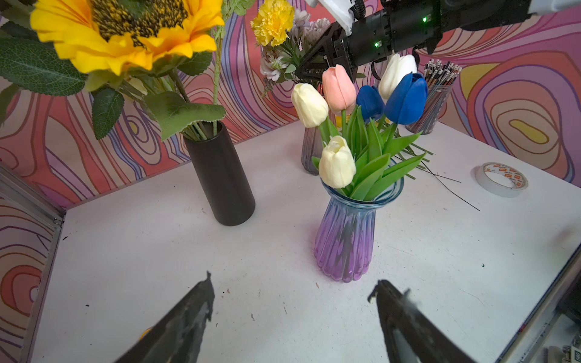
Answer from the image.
Q1. How far away is the purple vase seen at (343, 242) from the hand's fingertips? No need to be exact.
A1. 0.22 metres

Q2. How far away is the black vase seen at (212, 154) from the hand's fingertips? No need to be exact.
A2. 0.30 metres

